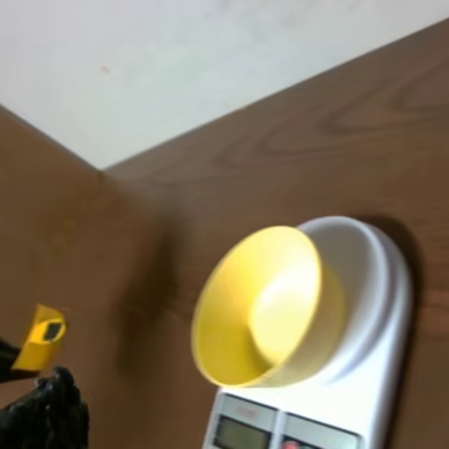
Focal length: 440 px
<question>Sideways distance, fingertips to the bowl at [263, 304]?</question>
<answer>Around 0.8 in left.</answer>
<question>how far forward along the gripper's axis is the bowl at [263, 304] relative to the finger tips</question>
<answer>I'd say 9.2 in.</answer>
<question>Right or left: which way to slide the gripper toward the scale at [379, 337]?</question>
<answer>Right, I think.</answer>
